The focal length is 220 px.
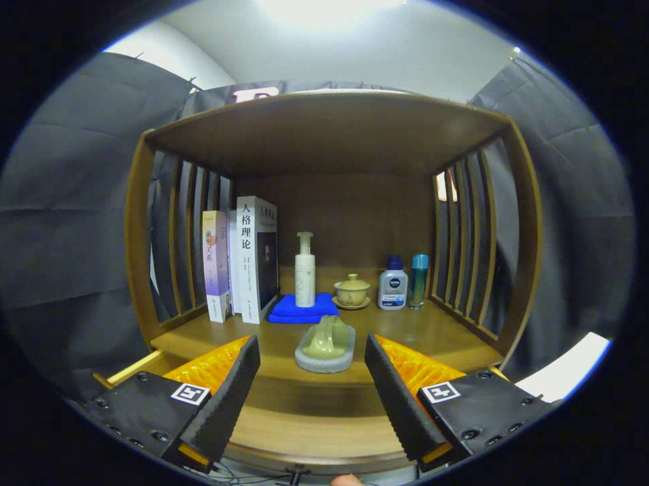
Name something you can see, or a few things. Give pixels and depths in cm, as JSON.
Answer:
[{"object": "blue folded cloth", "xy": [303, 314], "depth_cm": 39.2}, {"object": "pale green figurine", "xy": [327, 337], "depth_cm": 24.6}, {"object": "white pump bottle", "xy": [305, 269], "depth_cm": 44.8}, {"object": "wooden cabinet", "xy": [138, 237], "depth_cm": 23.6}, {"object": "small lidded tea cup", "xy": [351, 291], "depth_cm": 45.0}, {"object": "slim teal bottle", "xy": [418, 280], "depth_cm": 45.1}]

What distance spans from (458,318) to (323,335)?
28.7 centimetres

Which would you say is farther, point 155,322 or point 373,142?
point 373,142

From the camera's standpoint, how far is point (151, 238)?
724 mm

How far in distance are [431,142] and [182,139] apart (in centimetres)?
41.9

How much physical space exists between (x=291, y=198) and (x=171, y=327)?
1.440 feet

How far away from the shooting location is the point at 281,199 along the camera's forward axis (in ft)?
1.830

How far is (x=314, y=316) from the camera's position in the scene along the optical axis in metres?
0.393

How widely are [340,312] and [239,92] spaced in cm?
119.6

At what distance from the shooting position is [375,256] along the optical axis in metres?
0.546

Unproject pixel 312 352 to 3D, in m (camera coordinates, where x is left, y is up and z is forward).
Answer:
(0.013, -0.149, 0.234)

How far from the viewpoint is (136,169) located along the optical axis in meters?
0.219

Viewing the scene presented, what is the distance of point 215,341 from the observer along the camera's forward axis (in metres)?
0.286

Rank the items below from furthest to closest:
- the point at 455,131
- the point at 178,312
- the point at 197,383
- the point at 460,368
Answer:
the point at 178,312 → the point at 455,131 → the point at 460,368 → the point at 197,383

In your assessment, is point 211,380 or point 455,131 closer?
point 211,380

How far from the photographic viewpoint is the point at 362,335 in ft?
1.120

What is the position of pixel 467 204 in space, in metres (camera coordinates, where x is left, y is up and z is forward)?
(-0.285, 0.090, 0.370)

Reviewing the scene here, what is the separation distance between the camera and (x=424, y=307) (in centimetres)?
46.1
